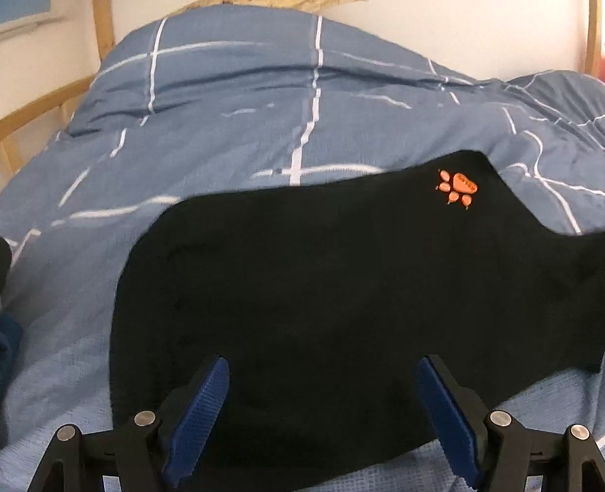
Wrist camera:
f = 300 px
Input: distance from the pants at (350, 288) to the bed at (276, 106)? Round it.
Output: about 35 centimetres
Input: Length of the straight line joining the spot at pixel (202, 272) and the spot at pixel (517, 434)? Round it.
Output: about 16 centimetres
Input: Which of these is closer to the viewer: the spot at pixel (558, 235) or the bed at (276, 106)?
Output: the spot at pixel (558, 235)
